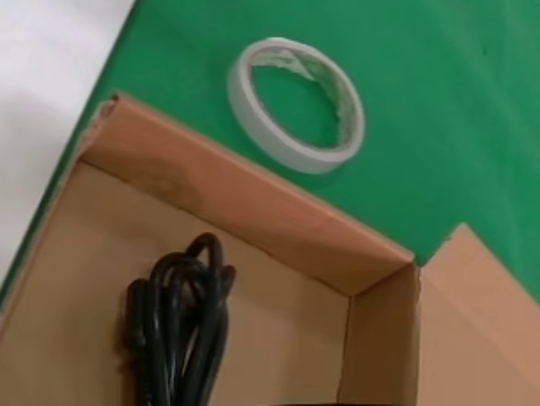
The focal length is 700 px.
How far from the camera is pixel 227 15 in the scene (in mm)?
447

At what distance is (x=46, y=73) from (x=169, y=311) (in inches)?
5.50

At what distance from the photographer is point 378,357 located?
0.35m

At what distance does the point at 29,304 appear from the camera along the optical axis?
0.937ft

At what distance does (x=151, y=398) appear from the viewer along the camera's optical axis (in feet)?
0.92

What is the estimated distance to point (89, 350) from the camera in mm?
292

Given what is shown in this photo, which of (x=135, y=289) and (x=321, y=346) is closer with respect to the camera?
(x=135, y=289)

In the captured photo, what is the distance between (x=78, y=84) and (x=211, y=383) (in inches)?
6.66

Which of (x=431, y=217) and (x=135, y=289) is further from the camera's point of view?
(x=431, y=217)

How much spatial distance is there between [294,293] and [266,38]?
0.578 ft

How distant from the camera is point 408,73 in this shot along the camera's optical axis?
20.88 inches

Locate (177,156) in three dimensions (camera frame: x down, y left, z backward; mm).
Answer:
(-21, 43, -327)

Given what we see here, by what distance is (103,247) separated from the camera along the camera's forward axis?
319 millimetres

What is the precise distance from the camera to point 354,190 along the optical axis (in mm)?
439

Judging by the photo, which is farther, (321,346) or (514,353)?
(514,353)

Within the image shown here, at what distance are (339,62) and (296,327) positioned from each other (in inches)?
8.06

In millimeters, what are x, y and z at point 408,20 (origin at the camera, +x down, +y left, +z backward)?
(-141, -106, -564)

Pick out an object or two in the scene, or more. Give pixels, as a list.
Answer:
- ring (298, 107)
